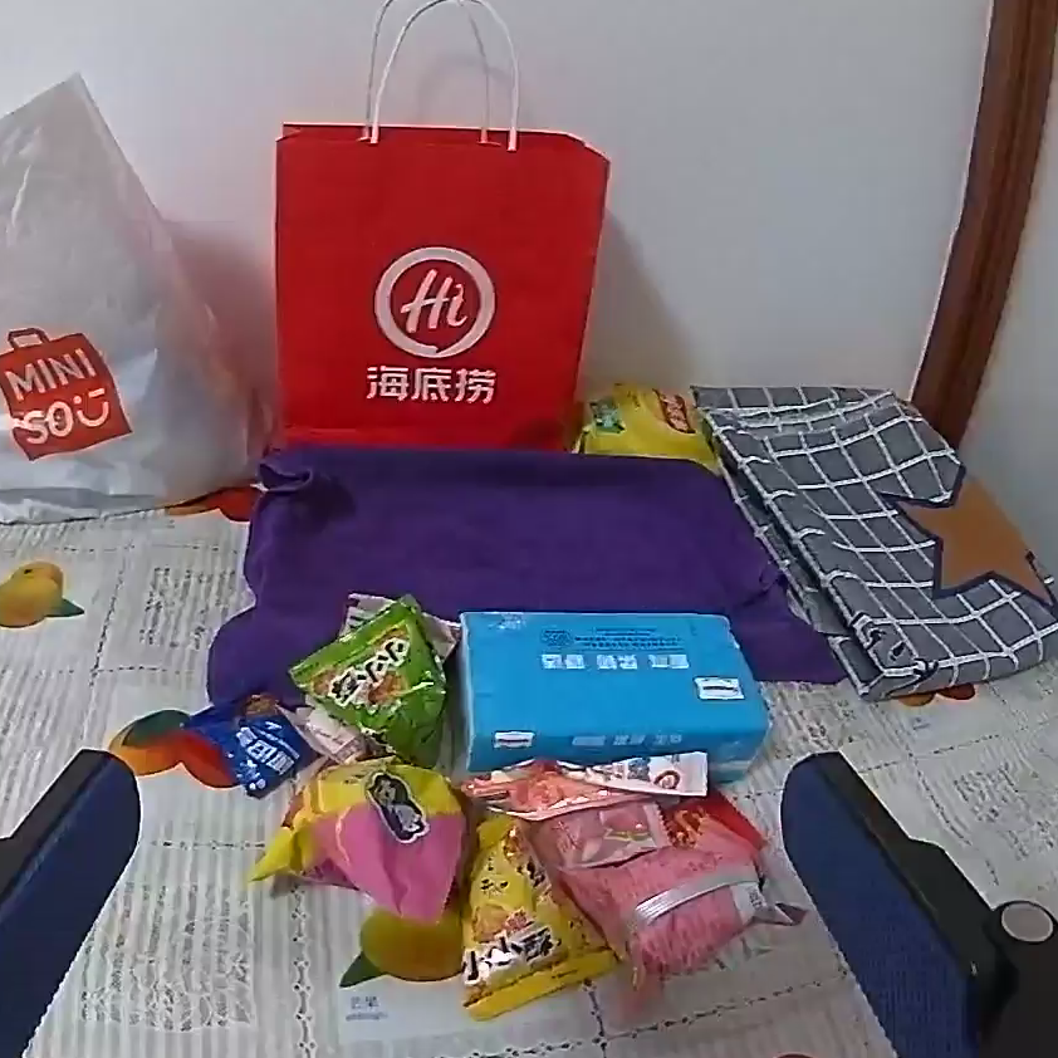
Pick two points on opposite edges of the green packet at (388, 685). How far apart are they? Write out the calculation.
Physical size: about 7.9 cm
Edges: (342, 629), (442, 749)
Size in pixels = sqrt((442 - 342)^2 + (749 - 629)^2) = 156 px
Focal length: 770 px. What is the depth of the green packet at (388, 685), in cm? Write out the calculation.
Depth = focal length * physical size / size in pixels = 770 * 7.9 / 156 = 39.0 cm
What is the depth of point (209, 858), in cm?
33.4
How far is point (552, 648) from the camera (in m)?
0.39
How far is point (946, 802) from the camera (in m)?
0.38
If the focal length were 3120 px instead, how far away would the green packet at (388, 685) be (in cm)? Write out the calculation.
Depth = focal length * physical size / size in pixels = 3120 * 7.9 / 156 = 158.0 cm
